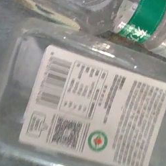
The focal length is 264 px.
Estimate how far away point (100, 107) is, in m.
0.16
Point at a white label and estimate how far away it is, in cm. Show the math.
Location: (102, 117)
Edge pixels: (31, 92), (157, 133)
Span in pixels = √((157 - 31)² + (133 - 92)²) = 133 px
Actual span ≈ 8.4 cm
Depth = focal length × actual span / span in pixels = 264 × 8.4 / 133 = 16.7 cm
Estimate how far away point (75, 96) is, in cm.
16.0
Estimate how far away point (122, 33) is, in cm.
18.1
